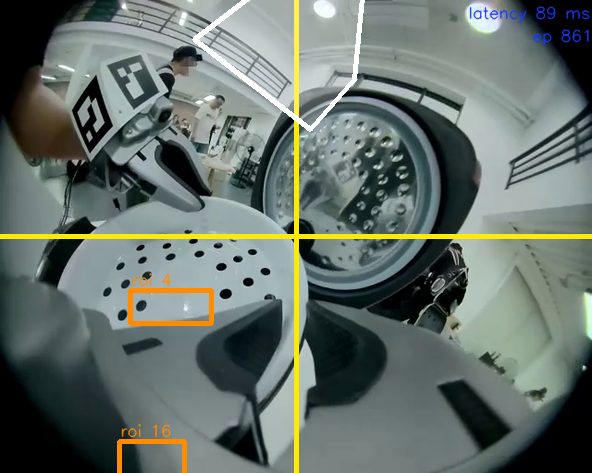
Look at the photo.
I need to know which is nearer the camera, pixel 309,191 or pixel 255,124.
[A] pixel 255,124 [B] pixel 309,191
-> [B] pixel 309,191
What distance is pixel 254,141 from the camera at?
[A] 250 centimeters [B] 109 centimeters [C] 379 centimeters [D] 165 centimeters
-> [C] 379 centimeters
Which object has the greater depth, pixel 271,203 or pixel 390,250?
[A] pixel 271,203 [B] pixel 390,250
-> [A] pixel 271,203
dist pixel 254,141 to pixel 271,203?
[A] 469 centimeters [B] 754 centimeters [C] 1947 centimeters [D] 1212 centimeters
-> [A] 469 centimeters
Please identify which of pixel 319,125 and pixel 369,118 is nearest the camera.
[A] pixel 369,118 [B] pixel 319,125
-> [A] pixel 369,118
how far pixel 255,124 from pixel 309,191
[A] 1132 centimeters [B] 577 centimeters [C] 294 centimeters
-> [B] 577 centimeters
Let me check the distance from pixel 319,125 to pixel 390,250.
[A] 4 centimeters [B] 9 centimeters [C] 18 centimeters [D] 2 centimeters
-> [C] 18 centimeters
